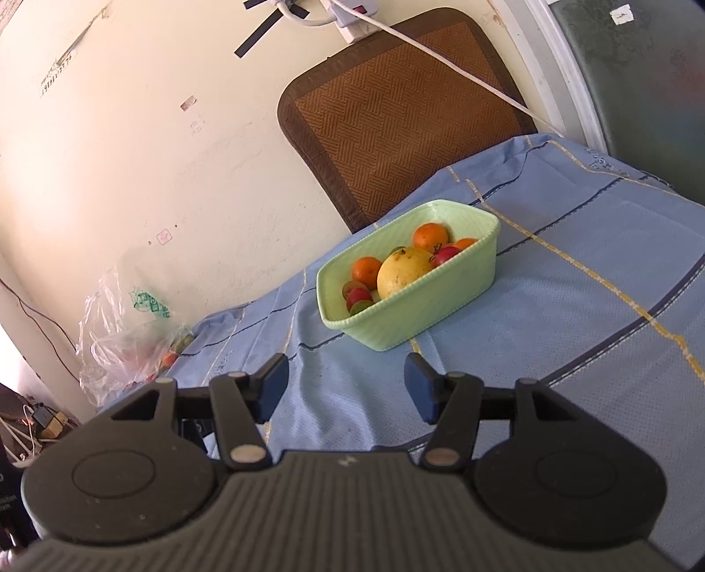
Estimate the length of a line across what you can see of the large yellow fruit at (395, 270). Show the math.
Actual size ≈ 5.3 cm
Endpoints: (377, 282), (427, 251)
Size in the image = √((427 − 377)² + (282 − 251)²) = 59 px
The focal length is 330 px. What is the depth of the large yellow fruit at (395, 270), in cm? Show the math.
Depth = focal length × actual size / size in the image = 330 × 5.3 / 59 = 29.6 cm
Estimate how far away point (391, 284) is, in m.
0.282
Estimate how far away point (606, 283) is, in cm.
19.4
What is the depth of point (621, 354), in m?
0.145
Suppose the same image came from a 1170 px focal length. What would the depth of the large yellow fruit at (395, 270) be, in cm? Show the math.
Depth = focal length × actual size / size in the image = 1170 × 5.3 / 59 = 105.1 cm
